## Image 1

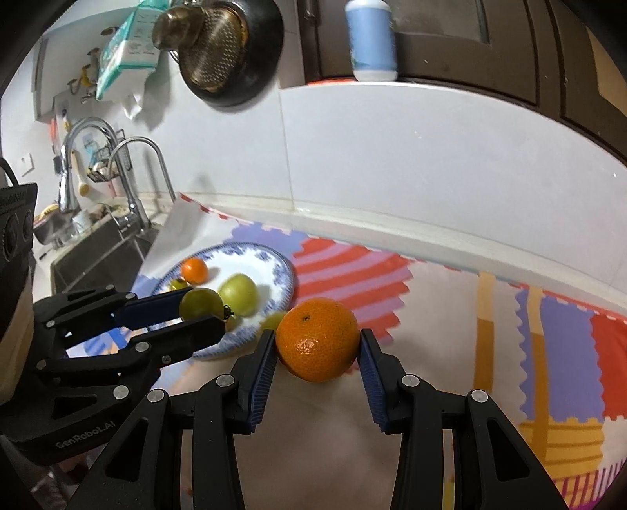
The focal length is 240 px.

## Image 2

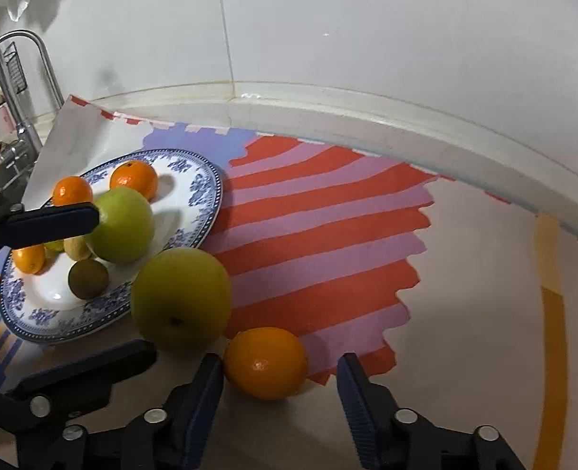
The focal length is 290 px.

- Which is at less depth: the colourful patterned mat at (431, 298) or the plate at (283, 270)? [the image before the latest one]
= colourful patterned mat
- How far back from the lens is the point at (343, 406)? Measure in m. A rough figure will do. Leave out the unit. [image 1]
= 0.19
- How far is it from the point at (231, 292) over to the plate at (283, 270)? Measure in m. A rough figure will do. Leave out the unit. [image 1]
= 0.09
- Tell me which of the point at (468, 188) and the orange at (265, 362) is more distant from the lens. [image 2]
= point at (468, 188)
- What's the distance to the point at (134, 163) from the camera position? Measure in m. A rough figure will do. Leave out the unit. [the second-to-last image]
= 0.57
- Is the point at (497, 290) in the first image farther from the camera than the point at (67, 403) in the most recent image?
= yes
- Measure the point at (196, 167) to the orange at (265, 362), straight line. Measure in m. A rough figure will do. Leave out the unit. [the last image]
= 0.19
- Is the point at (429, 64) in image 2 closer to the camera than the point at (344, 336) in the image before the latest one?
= no
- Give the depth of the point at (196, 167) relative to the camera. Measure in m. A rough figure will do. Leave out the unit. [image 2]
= 0.24
